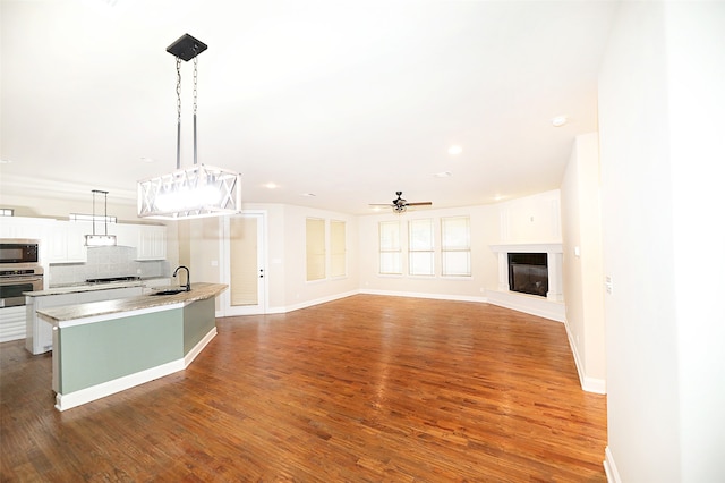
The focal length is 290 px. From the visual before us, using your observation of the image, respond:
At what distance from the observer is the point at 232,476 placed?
76.7 inches

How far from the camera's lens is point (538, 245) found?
20.4 ft

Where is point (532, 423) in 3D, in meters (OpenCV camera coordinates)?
(1.45, 1.55, 2.47)

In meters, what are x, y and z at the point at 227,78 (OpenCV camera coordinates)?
(-0.94, -1.12, 2.01)

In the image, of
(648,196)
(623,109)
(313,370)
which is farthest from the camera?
(313,370)

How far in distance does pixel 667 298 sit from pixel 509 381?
2.65 metres

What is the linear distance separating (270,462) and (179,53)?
273cm

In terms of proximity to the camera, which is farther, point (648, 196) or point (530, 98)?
point (530, 98)

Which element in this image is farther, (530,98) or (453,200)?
(453,200)

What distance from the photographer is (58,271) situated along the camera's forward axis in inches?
217

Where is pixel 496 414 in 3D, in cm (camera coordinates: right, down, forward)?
(121, 156, 262)

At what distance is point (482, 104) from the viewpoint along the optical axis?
7.79ft

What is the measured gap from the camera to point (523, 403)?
2799mm

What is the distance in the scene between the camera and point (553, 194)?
607cm

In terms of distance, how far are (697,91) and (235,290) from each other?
7261mm

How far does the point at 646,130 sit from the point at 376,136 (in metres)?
2.21

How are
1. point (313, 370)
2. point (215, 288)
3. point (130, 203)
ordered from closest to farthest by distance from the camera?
point (313, 370) < point (215, 288) < point (130, 203)

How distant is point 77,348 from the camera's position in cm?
292

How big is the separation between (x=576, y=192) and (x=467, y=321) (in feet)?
11.4

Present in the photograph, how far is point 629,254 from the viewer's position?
1431 mm

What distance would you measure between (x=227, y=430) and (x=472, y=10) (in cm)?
337

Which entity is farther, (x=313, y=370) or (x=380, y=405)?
(x=313, y=370)

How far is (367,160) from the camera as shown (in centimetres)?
384
